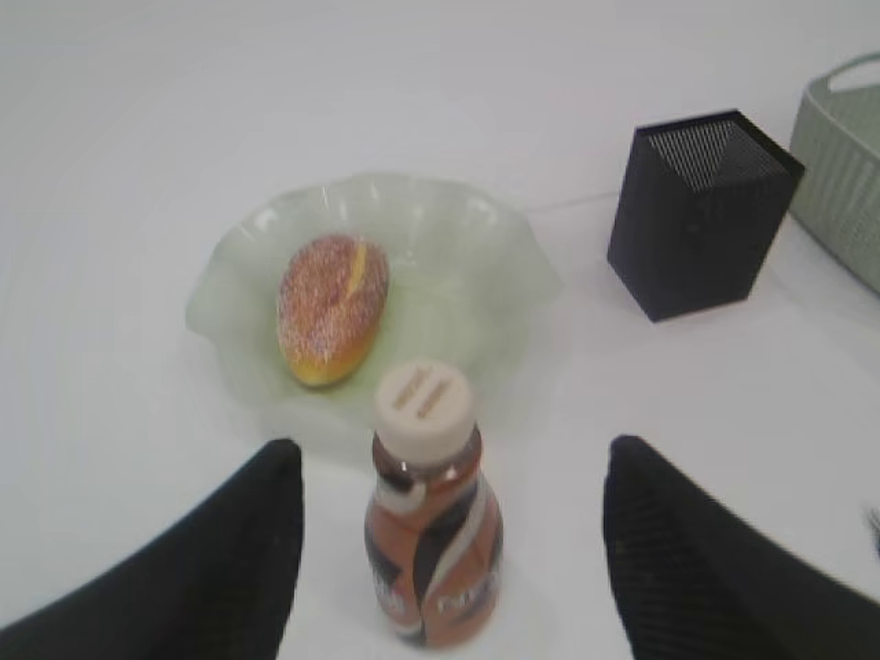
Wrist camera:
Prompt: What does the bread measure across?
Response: Around 62 millimetres across.

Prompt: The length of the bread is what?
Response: I'd say 95 millimetres.

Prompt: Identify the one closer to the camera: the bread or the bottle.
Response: The bottle, it seems.

